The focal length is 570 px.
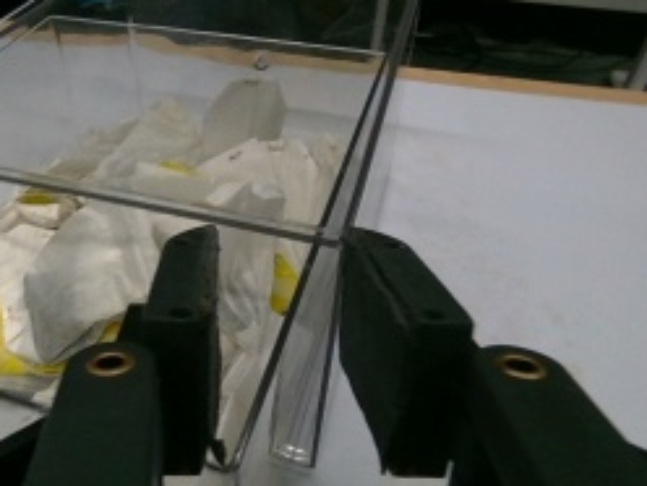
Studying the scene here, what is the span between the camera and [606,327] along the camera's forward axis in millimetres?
262

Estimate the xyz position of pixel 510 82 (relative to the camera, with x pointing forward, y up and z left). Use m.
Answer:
(0.453, 0.120, -0.136)

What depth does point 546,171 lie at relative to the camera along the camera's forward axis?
34.6 centimetres

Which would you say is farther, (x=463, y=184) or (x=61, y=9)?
(x=463, y=184)

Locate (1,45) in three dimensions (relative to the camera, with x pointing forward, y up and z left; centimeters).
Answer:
(20.4, 7.7, 12.4)

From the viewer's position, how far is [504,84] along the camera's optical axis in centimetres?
44.4

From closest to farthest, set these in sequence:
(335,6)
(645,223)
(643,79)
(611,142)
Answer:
1. (335,6)
2. (645,223)
3. (611,142)
4. (643,79)

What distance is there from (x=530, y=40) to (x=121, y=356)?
2.173 meters

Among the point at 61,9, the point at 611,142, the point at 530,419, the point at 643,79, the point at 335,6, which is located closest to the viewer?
the point at 530,419

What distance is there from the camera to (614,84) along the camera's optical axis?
6.028 feet

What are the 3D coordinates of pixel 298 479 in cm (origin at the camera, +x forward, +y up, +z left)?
(19.9, -8.3, 0.9)

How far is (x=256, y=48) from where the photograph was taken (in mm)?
299

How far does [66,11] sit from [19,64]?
40 mm

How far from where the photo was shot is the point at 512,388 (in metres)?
0.070

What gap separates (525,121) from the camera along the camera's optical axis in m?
0.386

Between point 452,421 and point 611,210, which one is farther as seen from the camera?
point 611,210

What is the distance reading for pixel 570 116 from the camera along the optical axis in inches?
15.52

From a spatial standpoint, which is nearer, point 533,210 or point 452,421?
point 452,421

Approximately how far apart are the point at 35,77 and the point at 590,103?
1.147 feet

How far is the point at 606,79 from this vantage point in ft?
6.220

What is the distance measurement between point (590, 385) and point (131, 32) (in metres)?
0.274

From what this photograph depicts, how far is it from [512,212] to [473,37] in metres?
1.911

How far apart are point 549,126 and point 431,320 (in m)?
0.340
